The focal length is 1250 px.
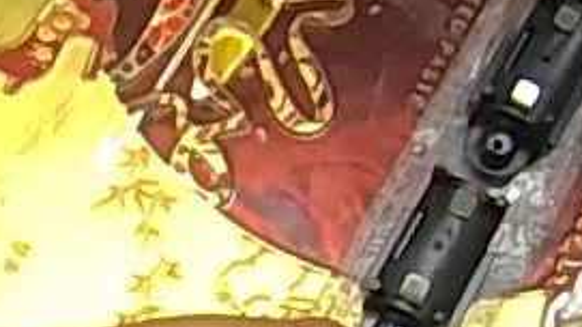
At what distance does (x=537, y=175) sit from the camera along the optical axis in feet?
0.741

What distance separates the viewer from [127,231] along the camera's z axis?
0.225 m

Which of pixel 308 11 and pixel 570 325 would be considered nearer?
pixel 570 325

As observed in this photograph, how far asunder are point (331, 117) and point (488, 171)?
0.100 feet

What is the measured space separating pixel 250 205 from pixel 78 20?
4.9cm

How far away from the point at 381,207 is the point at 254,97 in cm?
3.2

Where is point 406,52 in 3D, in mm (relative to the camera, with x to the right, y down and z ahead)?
(22, -21, 235)

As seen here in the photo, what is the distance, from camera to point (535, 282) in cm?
21.9

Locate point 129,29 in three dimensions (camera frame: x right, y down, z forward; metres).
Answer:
(-0.030, -0.025, 0.238)

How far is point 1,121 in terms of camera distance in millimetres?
232

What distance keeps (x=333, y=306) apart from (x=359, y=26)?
0.054 metres

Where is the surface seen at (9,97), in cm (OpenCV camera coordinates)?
(-5.1, -1.2, 23.4)

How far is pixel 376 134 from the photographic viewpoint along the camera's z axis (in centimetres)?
23.0

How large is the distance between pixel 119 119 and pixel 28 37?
0.078 feet

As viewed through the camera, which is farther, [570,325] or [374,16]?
[374,16]

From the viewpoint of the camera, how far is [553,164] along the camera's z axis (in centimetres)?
22.7

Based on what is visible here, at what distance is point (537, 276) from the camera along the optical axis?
0.720ft

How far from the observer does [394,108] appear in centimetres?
23.1

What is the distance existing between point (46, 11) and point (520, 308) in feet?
0.341

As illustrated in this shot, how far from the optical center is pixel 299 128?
23.0cm
